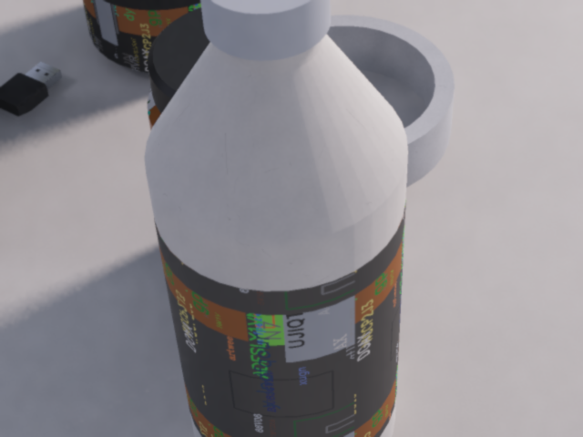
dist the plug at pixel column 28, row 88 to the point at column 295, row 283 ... 254 mm
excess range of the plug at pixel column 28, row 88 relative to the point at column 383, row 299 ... 188 mm
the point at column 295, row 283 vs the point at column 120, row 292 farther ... the point at column 120, row 292
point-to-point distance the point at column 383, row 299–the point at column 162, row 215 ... 66 mm
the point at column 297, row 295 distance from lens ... 287 mm
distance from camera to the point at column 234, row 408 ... 329 mm
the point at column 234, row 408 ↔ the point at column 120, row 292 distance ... 110 mm
